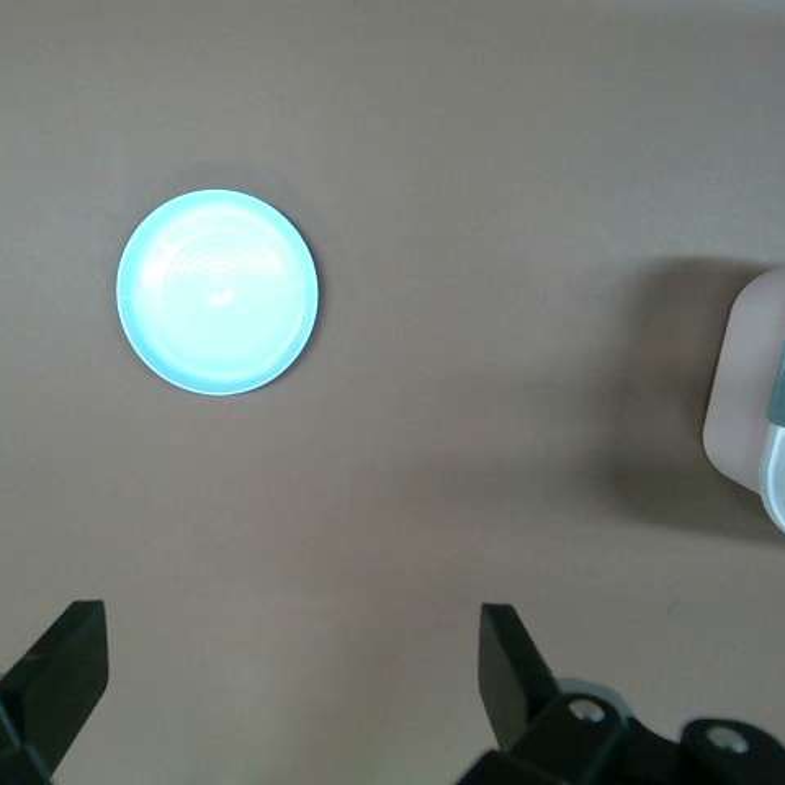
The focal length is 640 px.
In this image, is the light blue plate narrower than 8 cm?
Answer: no
Please report the distance between the lens and the light blue plate.
Answer: 58.6 cm
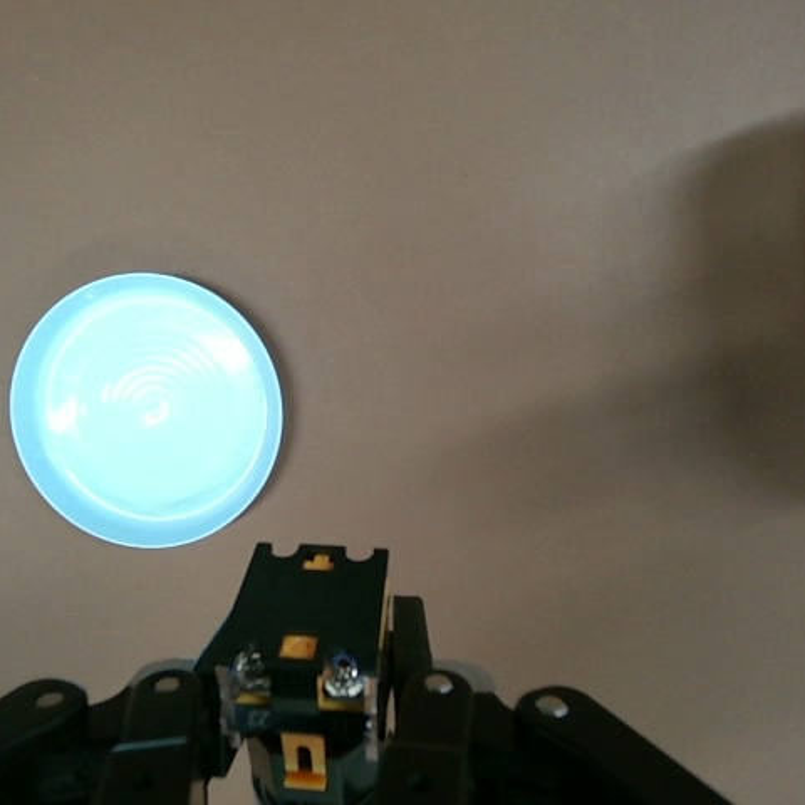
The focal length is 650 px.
Please report the distance between the lens and the light blue plate.
Answer: 44.3 cm
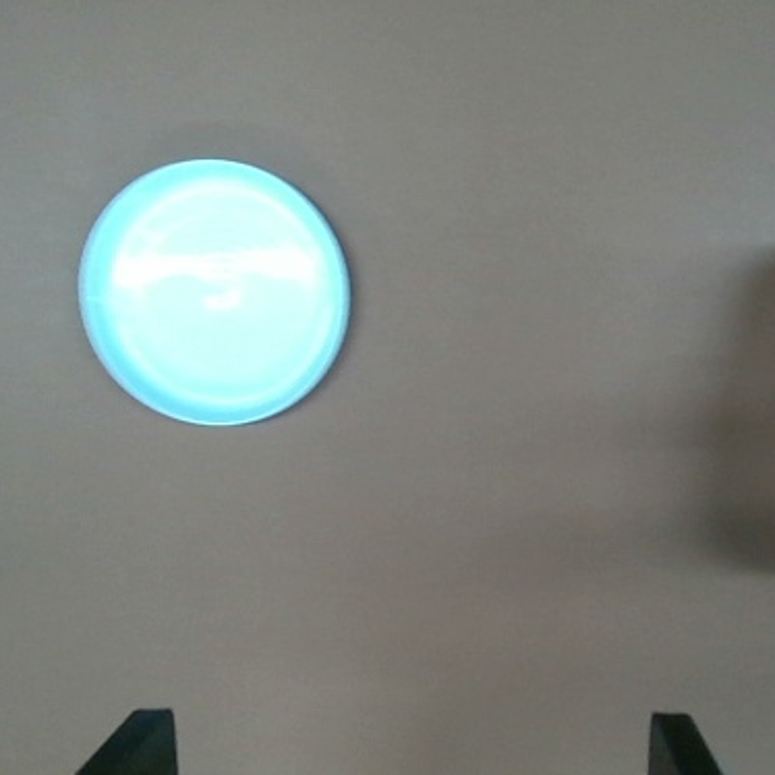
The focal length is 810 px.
Please report the distance between the lens and the light blue plate.
Answer: 57.4 cm
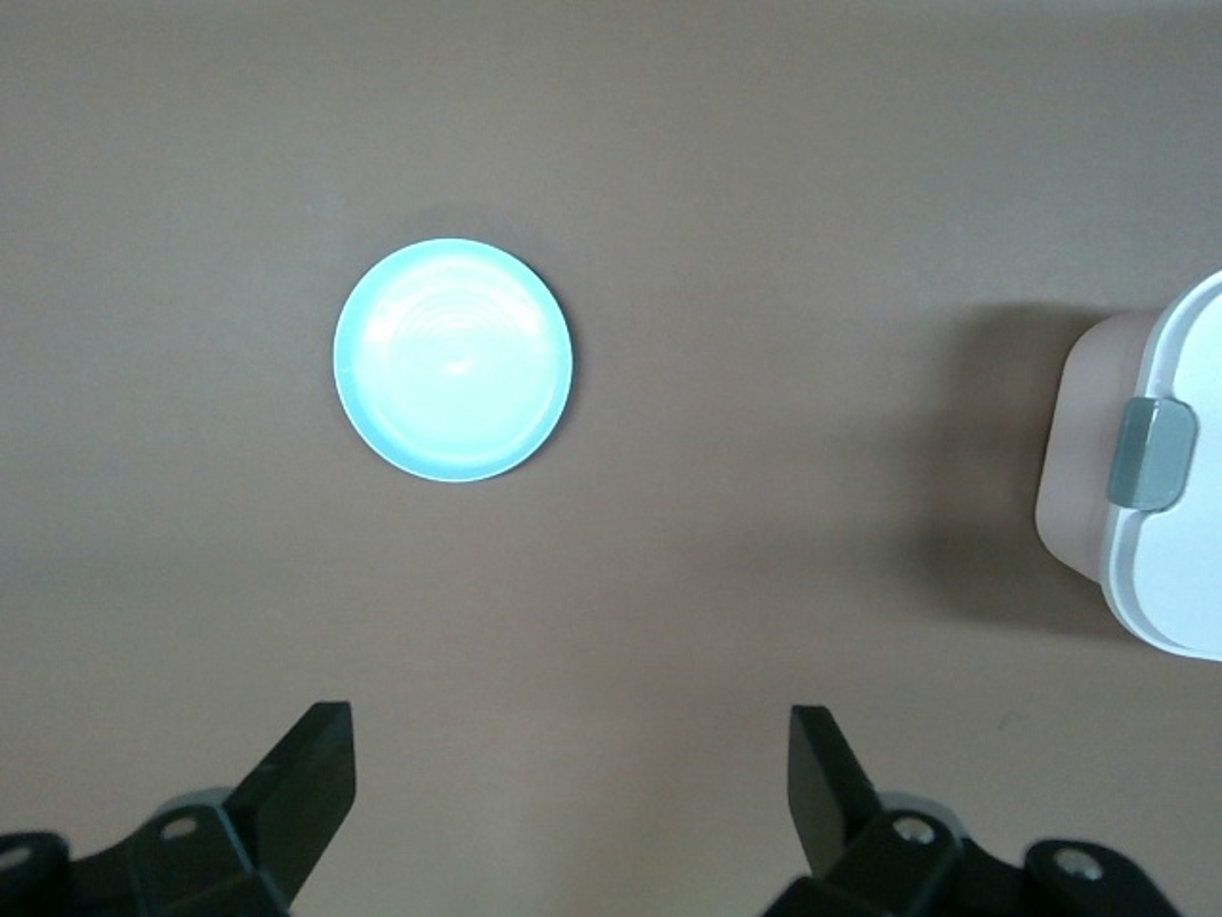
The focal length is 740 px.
Please report the distance between the lens and the light blue plate.
Answer: 57.4 cm
